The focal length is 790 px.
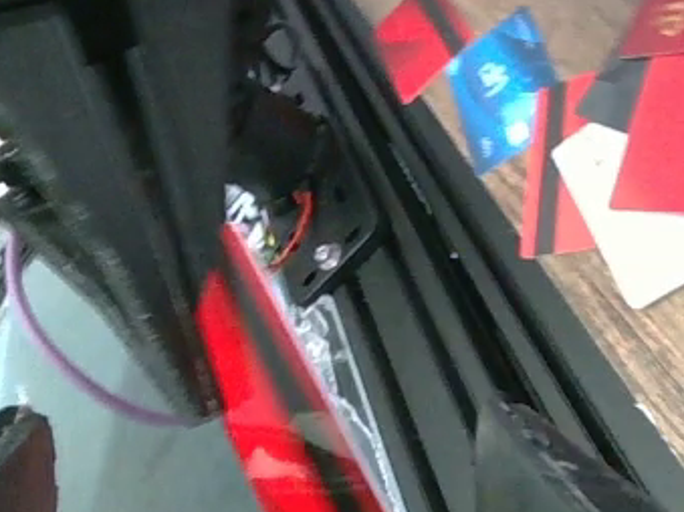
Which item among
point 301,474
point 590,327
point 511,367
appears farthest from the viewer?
point 511,367

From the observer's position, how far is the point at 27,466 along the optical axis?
8.8 centimetres

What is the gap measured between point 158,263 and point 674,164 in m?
0.23

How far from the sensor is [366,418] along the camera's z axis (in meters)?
0.37

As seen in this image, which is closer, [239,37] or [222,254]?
[222,254]

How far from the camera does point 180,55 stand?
13.5cm

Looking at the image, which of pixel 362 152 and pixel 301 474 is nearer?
pixel 301 474

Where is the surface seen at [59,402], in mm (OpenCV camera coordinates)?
(-233, 121, 642)

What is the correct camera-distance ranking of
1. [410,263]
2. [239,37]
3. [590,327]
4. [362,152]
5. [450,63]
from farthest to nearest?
[362,152] > [450,63] > [410,263] > [590,327] > [239,37]

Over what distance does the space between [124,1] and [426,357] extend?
0.26m

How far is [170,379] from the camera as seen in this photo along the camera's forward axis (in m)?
0.14

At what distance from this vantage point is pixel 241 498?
1.373 ft

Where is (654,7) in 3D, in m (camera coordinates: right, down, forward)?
(0.132, -0.106, 0.338)

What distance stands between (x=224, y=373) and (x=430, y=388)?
228 millimetres

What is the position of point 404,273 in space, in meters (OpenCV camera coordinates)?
(0.030, 0.008, 0.396)

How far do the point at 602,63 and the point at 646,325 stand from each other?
0.402ft

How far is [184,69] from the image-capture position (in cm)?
13.6

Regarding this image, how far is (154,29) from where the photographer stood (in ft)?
0.44

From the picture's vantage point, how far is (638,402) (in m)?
0.28

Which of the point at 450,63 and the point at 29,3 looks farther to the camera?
the point at 450,63

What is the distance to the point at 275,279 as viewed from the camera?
0.46 metres

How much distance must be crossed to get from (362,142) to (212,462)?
202mm

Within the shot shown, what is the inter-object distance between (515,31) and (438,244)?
0.12 m
